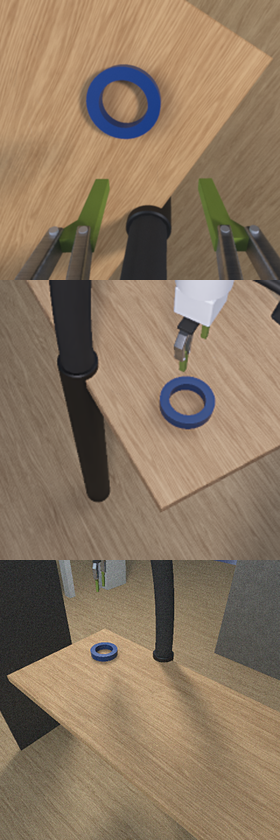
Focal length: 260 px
Q: From this vantage point, how far off is pixel (245, 76)? No need to be exact.
A: approx. 39 centimeters
Q: What depth would a depth sensor at the camera report for pixel (171, 141)? No need to be exact.
A: approx. 44 centimeters
Q: For pixel (148, 202) and pixel (192, 63), how much farther from the camera is the first? No need to be exact.
A: approx. 11 centimeters
Q: Tell me the depth offset from pixel (36, 64) to pixel (63, 271). No need to be exact.
A: approx. 19 centimeters
Q: Give the depth of pixel (175, 176) relative to the camera. No need to be exact.
A: approx. 47 centimeters
